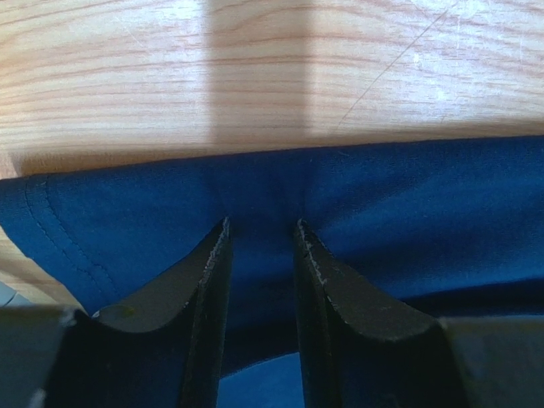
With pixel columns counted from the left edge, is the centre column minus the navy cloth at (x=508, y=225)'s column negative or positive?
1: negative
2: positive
1: negative
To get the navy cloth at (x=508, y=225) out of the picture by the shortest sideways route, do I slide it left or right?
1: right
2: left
1: right
